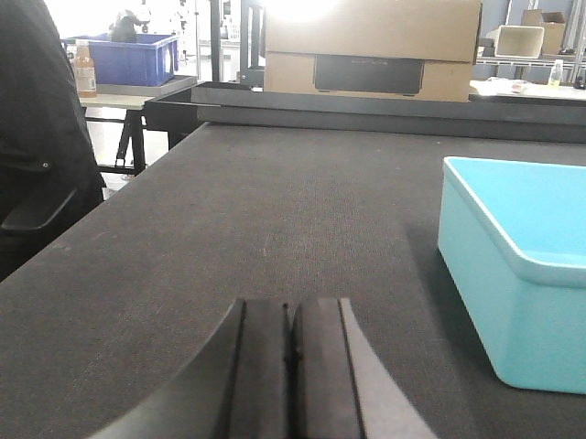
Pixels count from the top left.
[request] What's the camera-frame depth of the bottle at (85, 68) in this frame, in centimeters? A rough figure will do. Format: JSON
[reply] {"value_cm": 139}
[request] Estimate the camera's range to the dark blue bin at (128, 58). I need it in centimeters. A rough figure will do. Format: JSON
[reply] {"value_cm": 146}
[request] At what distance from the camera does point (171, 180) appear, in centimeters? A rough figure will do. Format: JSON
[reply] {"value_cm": 65}
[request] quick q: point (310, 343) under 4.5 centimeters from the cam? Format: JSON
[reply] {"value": false}
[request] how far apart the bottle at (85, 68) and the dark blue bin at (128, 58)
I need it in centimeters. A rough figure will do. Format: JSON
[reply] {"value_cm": 14}
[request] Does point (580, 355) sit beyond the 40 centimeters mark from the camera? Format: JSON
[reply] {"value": false}
